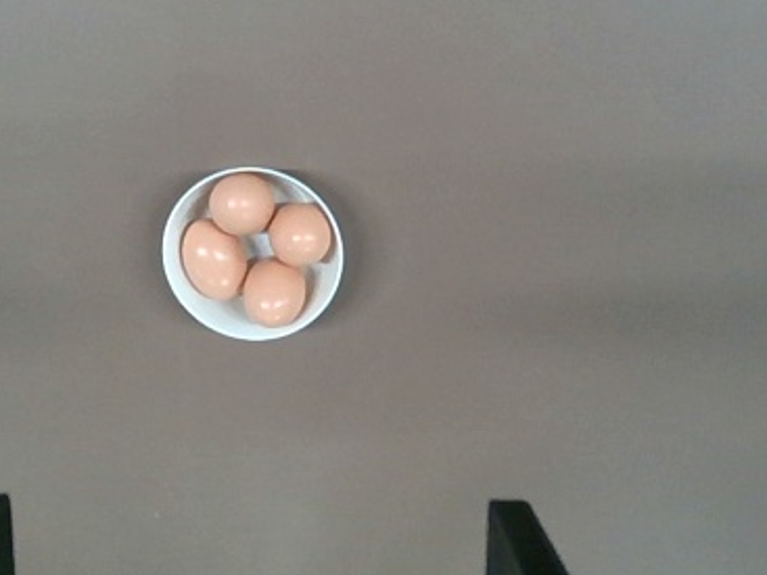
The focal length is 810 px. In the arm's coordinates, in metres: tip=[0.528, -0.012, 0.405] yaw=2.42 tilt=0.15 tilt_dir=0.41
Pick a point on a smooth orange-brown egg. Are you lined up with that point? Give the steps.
Smooth orange-brown egg: pixel (301, 235)
Going straight down, the gripper lands at: (326, 160)
Error right in the picture ~ -0.015 m
Error up in the picture ~ -0.039 m
Picture right, in the arm's axes = (cos(yaw), sin(yaw)) = (cos(2.42), sin(2.42)) = (-0.751, 0.661)
Picture up, in the arm's axes = (-sin(yaw), cos(yaw)) = (-0.661, -0.751)
Move = error right * picture right + error up * picture up = -0.015 * (-0.751, 0.661) + (-0.039) * (-0.661, -0.751) = (0.037, 0.019) m
Goal = tip + move = (0.528, -0.012) + (0.037, 0.019) = (0.565, 0.007) m
Distance to move = sqrt(0.037**2 + 0.019**2) = 0.042 m
Lined up (within 0.02 m)? 0.042 >= 0.02, so no
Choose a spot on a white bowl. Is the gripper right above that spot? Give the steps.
White bowl: pixel (224, 314)
Going straight down, the gripper lands at: (326, 160)
Error right in the picture ~ -0.069 m
Error up in the picture ~ -0.100 m
Picture right, in the arm's axes = (cos(yaw), sin(yaw)) = (cos(2.42), sin(2.42)) = (-0.751, 0.661)
Picture up, in the arm's axes = (-sin(yaw), cos(yaw)) = (-0.661, -0.751)
Move = error right * picture right + error up * picture up = -0.069 * (-0.751, 0.661) + (-0.100) * (-0.661, -0.751) = (0.118, 0.029) m
Goal = tip + move = (0.528, -0.012) + (0.118, 0.029) = (0.646, 0.017) m
Distance to move = sqrt(0.118**2 + 0.029**2) = 0.122 m
Lined up (within 0.02 m)? 0.122 >= 0.02, so no
